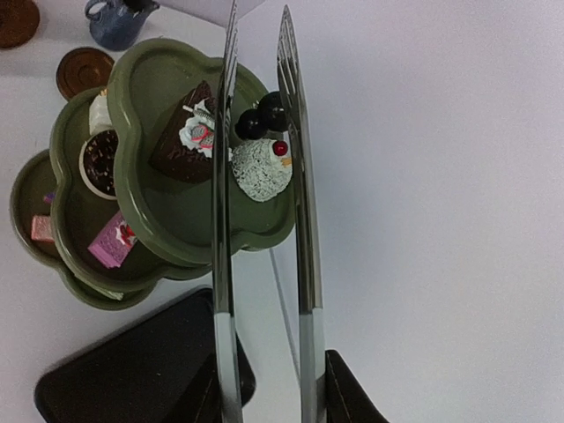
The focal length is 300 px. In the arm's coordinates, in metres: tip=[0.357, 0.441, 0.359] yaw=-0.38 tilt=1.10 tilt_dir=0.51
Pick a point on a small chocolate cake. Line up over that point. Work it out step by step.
Small chocolate cake: pixel (182, 163)
Spot straight below the gripper: (57, 308)
Offset right in the image ≈ 0.020 m
Offset up in the image ≈ 0.114 m
Image right, in the arm's axes = (cos(yaw), sin(yaw)) = (cos(-0.38), sin(-0.38)) = (0.929, -0.371)
Image up, in the arm's axes = (-sin(yaw), cos(yaw)) = (0.371, 0.929)
Move = offset right * image right + offset up * image up = 0.020 * (0.929, -0.371) + 0.114 * (0.371, 0.929) = (0.061, 0.098) m
Goal = tip + move = (0.357, 0.441) + (0.061, 0.098) = (0.418, 0.539) m
Length of the move = sqrt(0.061^2 + 0.098^2) = 0.115 m
Lined up before moving (within 0.02 m)? 0.115 >= 0.02, so no
